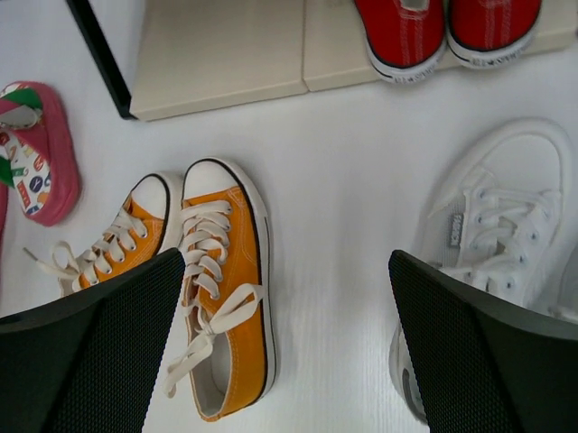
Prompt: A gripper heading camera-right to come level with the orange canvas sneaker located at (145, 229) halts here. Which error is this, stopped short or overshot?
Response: overshot

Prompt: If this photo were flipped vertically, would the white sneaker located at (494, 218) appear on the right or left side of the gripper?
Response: right

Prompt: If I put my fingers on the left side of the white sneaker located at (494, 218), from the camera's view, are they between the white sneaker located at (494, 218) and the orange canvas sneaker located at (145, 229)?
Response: yes

